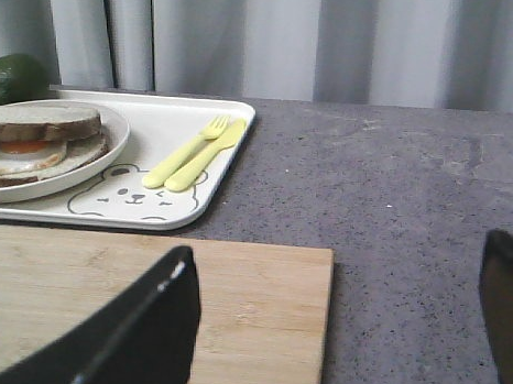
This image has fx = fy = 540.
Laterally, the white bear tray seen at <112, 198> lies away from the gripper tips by 8.2 in to the left.
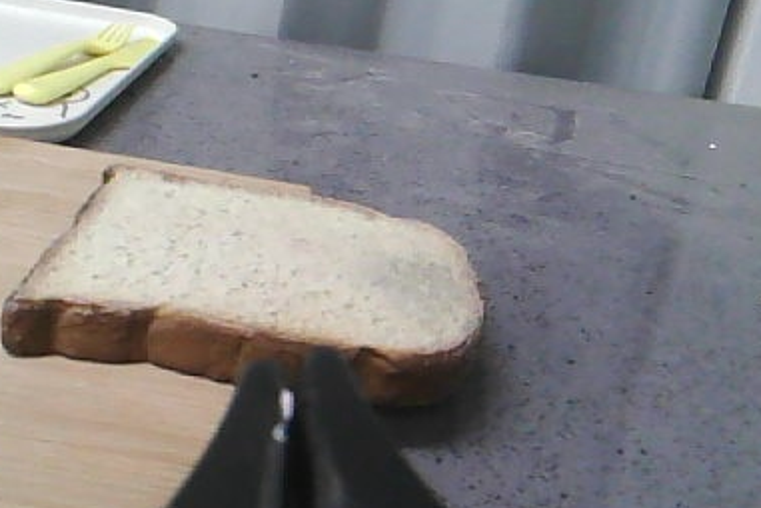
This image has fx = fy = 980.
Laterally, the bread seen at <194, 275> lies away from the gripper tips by 1.3 in to the left.
